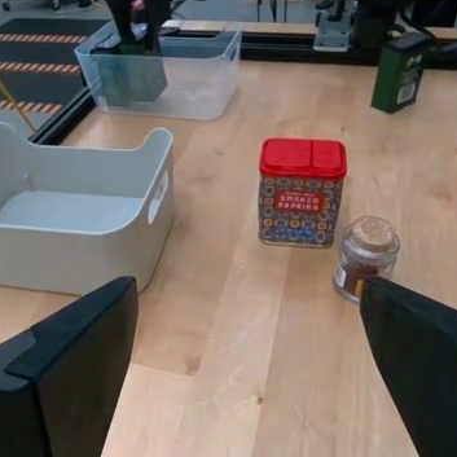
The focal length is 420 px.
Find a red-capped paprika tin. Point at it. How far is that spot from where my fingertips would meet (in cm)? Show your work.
Where the fingertips would meet: pixel (248, 301), depth ~ 11.0 cm
Red-capped paprika tin: pixel (302, 163), depth ~ 31.7 cm
Ahead = object depth - fingertip depth = 31.7 - 11.0 = 20.7 cm
Right of the fingertips ~ 6.0 cm
Down from the fingertips ~ -6.8 cm
Distance = sqrt(ahead**2 + right**2 + down**2) = sqrt(20.7**2 + 6.0**2 + (-6.8)**2) = 22.6 cm
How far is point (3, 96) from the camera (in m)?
2.60
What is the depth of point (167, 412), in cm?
26.6
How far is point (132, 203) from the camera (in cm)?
41.5
